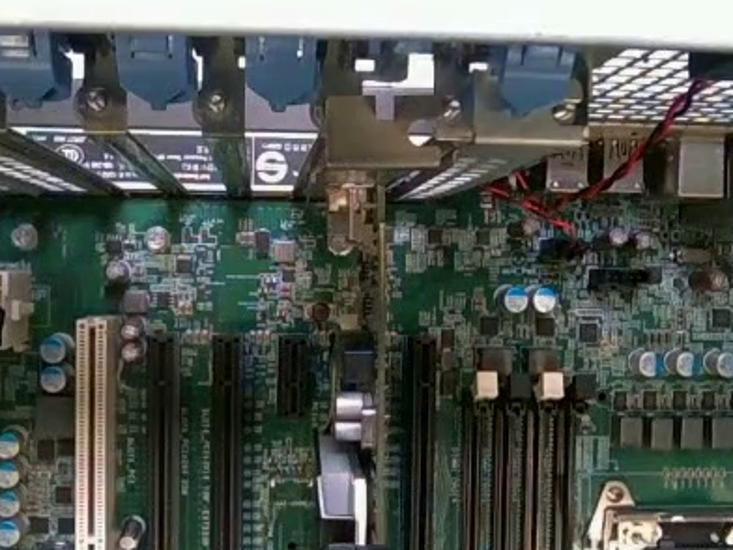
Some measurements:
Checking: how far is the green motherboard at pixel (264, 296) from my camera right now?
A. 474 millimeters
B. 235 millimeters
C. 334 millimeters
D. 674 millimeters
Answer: B
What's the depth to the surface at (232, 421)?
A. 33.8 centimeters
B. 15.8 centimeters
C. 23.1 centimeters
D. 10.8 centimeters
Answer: C
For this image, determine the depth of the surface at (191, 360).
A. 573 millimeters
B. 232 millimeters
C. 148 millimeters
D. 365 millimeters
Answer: B
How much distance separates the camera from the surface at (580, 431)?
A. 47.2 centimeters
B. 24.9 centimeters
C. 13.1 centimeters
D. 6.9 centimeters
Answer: B
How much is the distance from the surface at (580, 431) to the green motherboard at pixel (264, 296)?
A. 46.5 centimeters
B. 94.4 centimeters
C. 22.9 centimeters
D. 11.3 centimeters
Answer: D
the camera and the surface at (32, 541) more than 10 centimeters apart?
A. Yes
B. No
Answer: A
